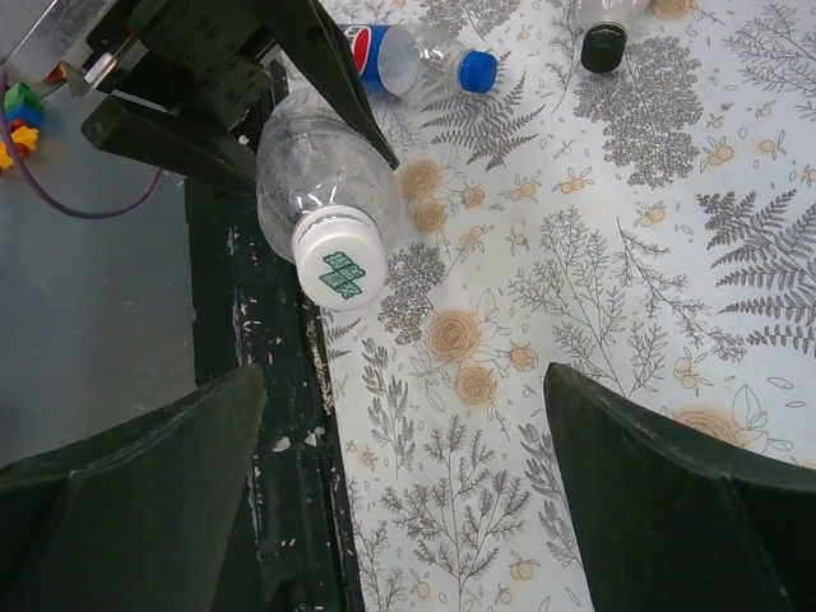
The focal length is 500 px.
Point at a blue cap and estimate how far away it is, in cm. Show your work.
Pixel: (480, 66)
Edges: (459, 72), (496, 72)
Span in the image = 496 - 459 = 37 px
True span ≈ 3.0 cm
Depth = focal length · true span / span in the image = 500 · 3.0 / 37 = 40.5 cm
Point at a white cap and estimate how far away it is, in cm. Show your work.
Pixel: (338, 249)
Edges: (327, 207), (352, 309)
Span in the image = √((352 - 327)² + (309 - 207)²) = 105 px
True span ≈ 3.6 cm
Depth = focal length · true span / span in the image = 500 · 3.6 / 105 = 17.1 cm
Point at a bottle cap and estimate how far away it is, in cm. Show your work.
Pixel: (604, 41)
Edges: (582, 44), (622, 52)
Span in the image = √((622 - 582)² + (52 - 44)²) = 41 px
True span ≈ 2.9 cm
Depth = focal length · true span / span in the image = 500 · 2.9 / 41 = 35.4 cm
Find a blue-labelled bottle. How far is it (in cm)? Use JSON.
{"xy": [417, 63], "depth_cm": 42.8}
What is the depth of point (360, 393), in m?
0.391
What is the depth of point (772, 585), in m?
0.060
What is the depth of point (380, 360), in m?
0.393
